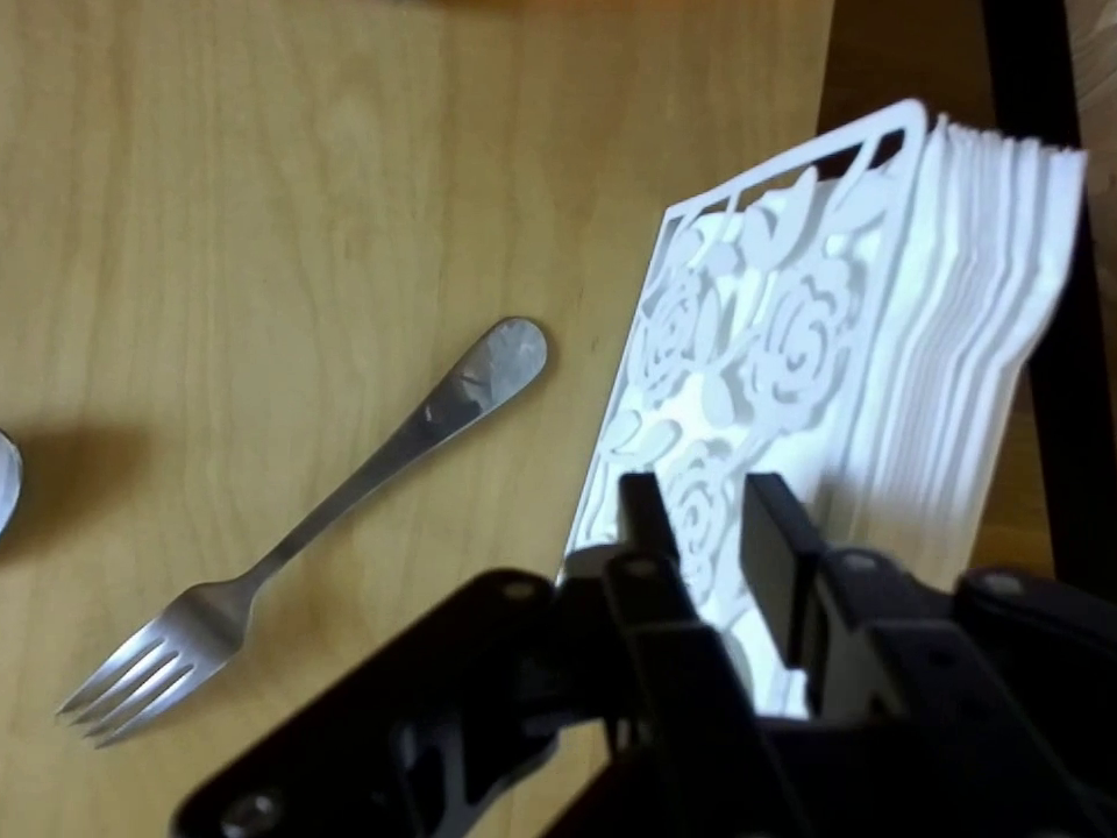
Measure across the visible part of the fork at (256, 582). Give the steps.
Physical size ≈ 21.0 cm
Edges: (84, 731), (544, 337)
Apparent size = √((544 − 84)² + (731 − 337)²) = 606 px
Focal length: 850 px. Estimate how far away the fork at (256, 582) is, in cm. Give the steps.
Depth = focal length × physical size ÷ apparent size = 850 × 21.0 ÷ 606 = 29.5 cm
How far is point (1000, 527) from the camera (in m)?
0.54
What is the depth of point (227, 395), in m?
0.29
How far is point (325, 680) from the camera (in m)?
0.31
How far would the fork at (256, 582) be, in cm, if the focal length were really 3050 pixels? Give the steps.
Depth = focal length × physical size ÷ apparent size = 3050 × 21.0 ÷ 606 = 105.7 cm
